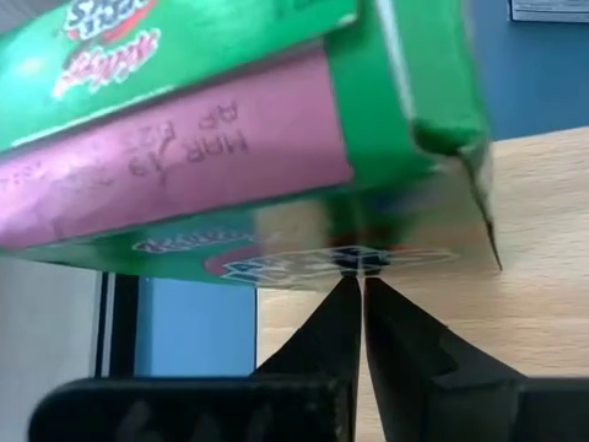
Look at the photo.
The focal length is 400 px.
what is distance of the surface at (123, 367) to the camera
[inches] Number only.
10.3
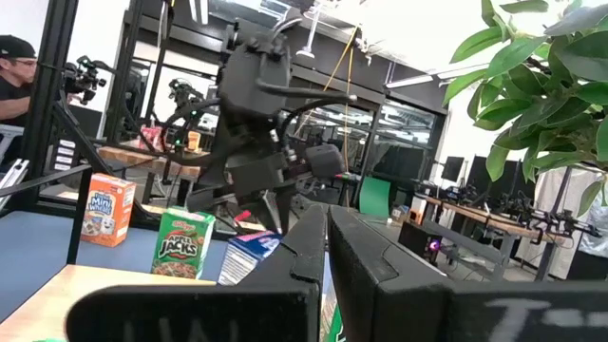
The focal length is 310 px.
what is distance of the surface at (389, 199) to the camera
[inches] Number only.
222.8
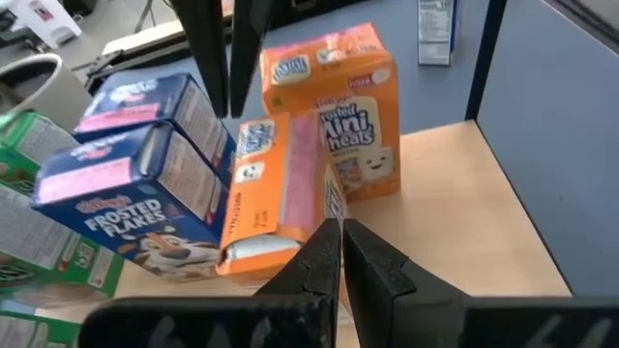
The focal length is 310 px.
what is distance of the surface at (324, 249) to the camera
[inches] Number only.
3.1
